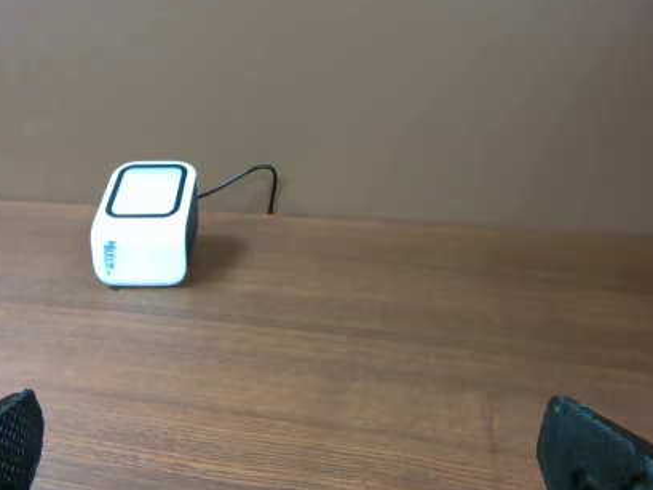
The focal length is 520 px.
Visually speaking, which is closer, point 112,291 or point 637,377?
point 637,377

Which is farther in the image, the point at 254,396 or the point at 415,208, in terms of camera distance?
the point at 415,208

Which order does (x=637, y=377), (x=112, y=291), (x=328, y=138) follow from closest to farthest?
(x=637, y=377) < (x=112, y=291) < (x=328, y=138)

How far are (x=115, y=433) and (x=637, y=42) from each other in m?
0.578

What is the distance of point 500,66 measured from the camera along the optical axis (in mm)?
542

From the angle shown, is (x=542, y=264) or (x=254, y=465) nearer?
(x=254, y=465)

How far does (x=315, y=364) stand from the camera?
15.53 inches

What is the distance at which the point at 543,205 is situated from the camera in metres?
0.609

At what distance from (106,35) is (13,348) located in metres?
0.361

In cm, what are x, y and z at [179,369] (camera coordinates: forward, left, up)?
(38.3, 11.0, -9.3)

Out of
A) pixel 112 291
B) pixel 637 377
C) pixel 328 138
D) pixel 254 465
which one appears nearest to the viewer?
pixel 254 465

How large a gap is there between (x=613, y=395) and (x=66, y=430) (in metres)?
0.372

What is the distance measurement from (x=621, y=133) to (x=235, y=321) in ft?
1.468

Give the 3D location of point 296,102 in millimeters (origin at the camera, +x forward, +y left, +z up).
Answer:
(579, 35, 160)

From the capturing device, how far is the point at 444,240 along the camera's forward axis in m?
0.591

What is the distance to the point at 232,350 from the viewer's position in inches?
15.94

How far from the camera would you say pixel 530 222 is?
621mm

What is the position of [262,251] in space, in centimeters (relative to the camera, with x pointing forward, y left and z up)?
(55.7, 7.0, -0.7)

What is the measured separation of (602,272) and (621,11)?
25.3 cm

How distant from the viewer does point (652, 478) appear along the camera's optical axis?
0.230ft

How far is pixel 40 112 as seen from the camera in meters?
0.614

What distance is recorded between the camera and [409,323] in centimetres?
44.6

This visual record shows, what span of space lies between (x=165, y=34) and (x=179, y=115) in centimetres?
9.2
